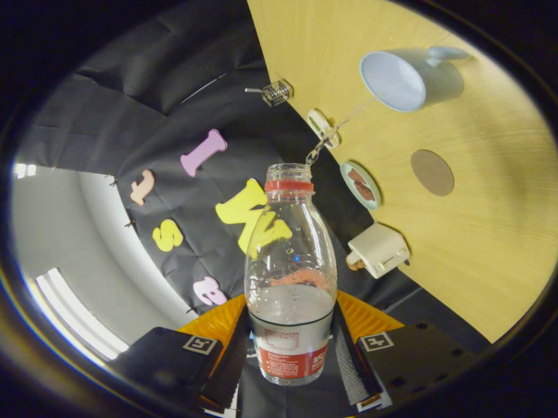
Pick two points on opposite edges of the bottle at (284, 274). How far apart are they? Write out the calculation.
True span ~ 5.4 cm
Edges: (244, 274), (336, 274)
Apparent span = 336 - 244 = 92 px
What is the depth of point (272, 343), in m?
0.093
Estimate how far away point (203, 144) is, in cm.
86.2
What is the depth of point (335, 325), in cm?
10.0
